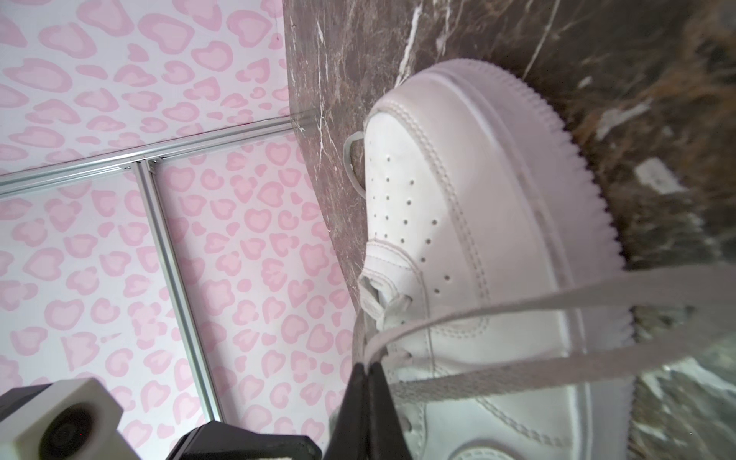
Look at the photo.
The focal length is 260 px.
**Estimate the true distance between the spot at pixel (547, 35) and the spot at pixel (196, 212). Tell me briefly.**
I'd say 798 millimetres.

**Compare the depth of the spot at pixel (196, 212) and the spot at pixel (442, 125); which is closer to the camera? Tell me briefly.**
Closer: the spot at pixel (442, 125)

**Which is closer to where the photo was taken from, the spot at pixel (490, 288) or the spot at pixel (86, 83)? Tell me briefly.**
The spot at pixel (490, 288), I think.

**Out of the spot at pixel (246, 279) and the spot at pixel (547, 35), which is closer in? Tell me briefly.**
Closer: the spot at pixel (547, 35)

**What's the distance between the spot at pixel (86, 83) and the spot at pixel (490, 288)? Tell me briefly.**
About 710 millimetres apart.

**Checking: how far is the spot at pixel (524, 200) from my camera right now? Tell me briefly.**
85 millimetres from the camera.

